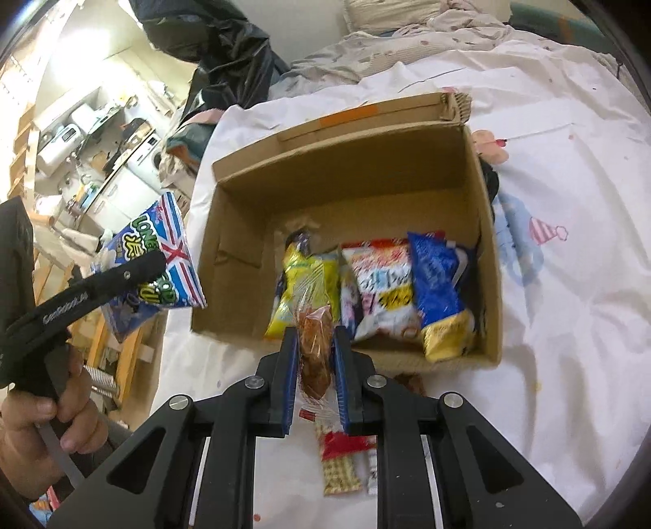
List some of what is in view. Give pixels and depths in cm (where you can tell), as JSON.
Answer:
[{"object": "clear-wrapped brown snack", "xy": [313, 346]}, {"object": "sheet", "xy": [570, 285]}, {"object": "red-and-yellow snack packet", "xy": [337, 460], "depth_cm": 17.7}, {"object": "blue packet", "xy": [440, 285], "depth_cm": 17.2}, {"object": "red-and-white packet", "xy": [382, 280], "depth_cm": 20.6}, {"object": "yellow packet", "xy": [301, 280], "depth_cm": 22.1}]

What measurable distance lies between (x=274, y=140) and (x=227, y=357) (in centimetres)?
35.1

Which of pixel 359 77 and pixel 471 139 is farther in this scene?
pixel 359 77

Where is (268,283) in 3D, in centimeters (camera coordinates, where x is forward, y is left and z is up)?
(32.6, 6.1, -1.6)

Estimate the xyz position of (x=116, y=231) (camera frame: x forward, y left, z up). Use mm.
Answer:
(1814, 1886, 377)

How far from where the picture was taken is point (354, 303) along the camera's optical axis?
233 mm

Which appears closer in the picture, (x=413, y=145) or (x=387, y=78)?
(x=413, y=145)

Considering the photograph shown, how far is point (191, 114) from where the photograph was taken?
511 mm

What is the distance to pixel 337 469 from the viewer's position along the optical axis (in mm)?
172

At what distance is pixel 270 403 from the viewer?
71 millimetres

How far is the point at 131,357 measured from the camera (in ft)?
3.61

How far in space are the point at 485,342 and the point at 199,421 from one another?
0.18 meters

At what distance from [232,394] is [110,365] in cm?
194.6

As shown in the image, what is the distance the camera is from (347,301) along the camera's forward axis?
235 mm

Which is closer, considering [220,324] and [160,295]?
[160,295]

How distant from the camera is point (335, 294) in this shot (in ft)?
0.77

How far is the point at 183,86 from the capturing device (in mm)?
2414

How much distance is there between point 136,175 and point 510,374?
9.825 ft
